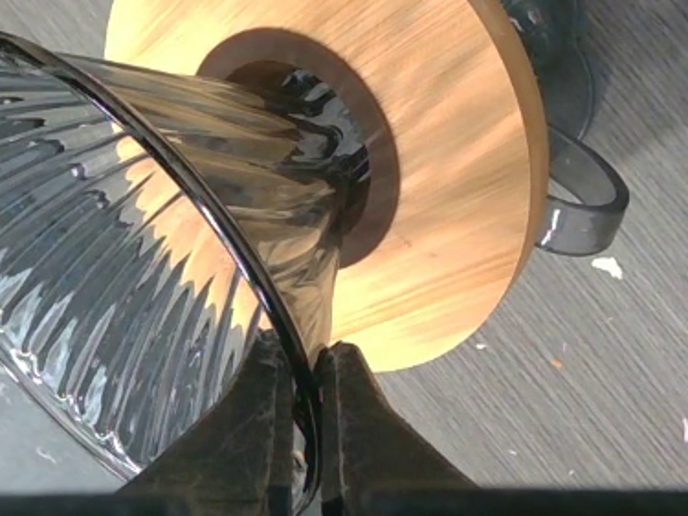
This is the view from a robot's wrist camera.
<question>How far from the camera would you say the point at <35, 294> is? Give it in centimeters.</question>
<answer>18.4 centimeters.</answer>
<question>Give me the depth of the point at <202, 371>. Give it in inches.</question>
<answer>7.2 inches.</answer>
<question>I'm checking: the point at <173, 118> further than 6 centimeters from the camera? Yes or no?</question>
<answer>Yes.</answer>
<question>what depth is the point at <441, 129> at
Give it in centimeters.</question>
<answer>16.3 centimeters.</answer>
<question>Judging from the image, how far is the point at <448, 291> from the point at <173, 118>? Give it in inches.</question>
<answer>3.2 inches.</answer>
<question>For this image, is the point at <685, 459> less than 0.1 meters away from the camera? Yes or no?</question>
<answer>No.</answer>
